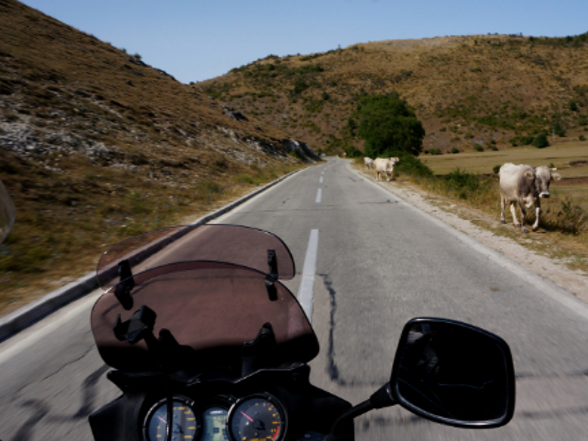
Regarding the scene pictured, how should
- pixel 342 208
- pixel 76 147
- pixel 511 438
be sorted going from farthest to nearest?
1. pixel 76 147
2. pixel 342 208
3. pixel 511 438

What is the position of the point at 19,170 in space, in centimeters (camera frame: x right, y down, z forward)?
(-790, -147, 1289)

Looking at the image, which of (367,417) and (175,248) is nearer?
(175,248)

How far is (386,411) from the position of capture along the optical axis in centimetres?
317

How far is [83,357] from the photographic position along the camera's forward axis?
439 cm

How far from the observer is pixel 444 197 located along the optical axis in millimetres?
17051

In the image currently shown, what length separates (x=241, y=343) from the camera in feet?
7.35

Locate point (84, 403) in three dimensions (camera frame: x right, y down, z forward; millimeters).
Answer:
(-1636, 1439, 3524)

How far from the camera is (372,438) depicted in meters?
2.82

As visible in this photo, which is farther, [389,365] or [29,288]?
[29,288]

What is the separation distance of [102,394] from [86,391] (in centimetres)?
18

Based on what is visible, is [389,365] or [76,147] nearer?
[389,365]

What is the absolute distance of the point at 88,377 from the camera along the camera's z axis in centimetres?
397

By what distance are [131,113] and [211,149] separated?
6.34 meters

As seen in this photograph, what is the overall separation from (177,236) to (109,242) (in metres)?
7.85

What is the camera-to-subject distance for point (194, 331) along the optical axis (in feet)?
7.29

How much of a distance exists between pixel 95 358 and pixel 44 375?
0.44 metres

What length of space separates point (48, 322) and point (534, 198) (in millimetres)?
10113

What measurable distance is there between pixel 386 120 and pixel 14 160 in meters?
28.5

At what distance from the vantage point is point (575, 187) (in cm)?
2564

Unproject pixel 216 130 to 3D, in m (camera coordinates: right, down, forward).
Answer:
(-6.85, -8.04, 38.69)

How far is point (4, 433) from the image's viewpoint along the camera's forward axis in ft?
10.4

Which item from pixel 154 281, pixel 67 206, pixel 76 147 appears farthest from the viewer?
pixel 76 147
